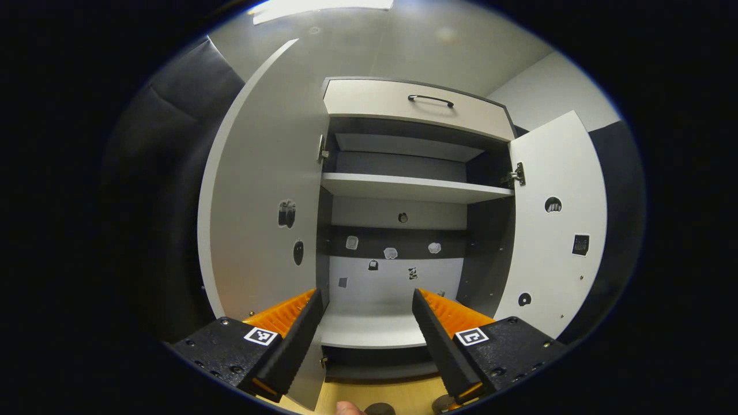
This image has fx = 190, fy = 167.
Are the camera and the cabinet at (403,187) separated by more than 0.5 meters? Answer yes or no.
no
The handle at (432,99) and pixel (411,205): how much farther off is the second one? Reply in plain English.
With the handle at (432,99) set to zero depth, pixel (411,205) sits at 0.244 meters.
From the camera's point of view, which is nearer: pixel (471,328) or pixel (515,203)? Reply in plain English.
Looking at pixel (471,328) and pixel (515,203), the camera sits closer to pixel (471,328).
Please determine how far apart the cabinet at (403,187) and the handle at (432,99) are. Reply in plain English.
The distance separating the cabinet at (403,187) and the handle at (432,99) is roughly 0.255 meters.
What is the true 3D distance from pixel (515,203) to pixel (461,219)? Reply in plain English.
Between pixel (515,203) and pixel (461,219), the distance is 0.248 meters.
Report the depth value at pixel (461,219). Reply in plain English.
The estimated depth of pixel (461,219) from the camera is 0.574 meters.
